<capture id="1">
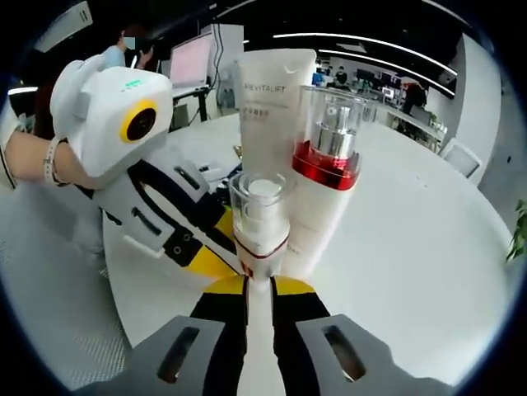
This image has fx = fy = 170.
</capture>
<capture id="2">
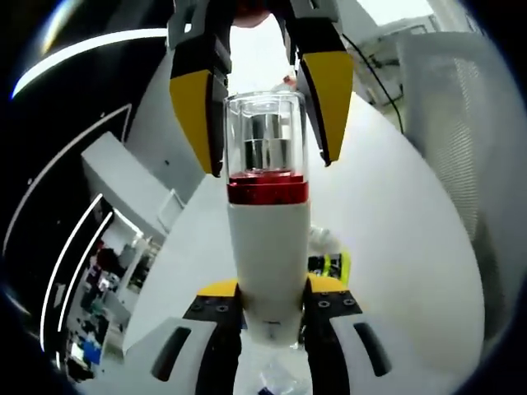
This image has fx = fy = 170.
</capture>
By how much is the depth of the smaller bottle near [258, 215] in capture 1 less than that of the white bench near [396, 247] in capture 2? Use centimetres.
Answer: 5.8 cm.
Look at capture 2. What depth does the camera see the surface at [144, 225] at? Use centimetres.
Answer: Around 230.2 cm.
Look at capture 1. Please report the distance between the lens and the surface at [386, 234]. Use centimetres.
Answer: Around 20.0 cm.
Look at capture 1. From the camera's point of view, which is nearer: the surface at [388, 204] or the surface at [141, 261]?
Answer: The surface at [141, 261].
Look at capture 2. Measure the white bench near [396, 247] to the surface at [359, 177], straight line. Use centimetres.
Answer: Around 13.3 cm.
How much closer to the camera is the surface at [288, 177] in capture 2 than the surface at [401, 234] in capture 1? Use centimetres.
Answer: 12.9 cm.
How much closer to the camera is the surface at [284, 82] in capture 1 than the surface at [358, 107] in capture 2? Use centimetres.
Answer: 30.7 cm.
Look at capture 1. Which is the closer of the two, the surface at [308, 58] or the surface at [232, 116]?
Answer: The surface at [308, 58].
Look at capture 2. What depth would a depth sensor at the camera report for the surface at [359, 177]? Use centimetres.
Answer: Around 24.5 cm.
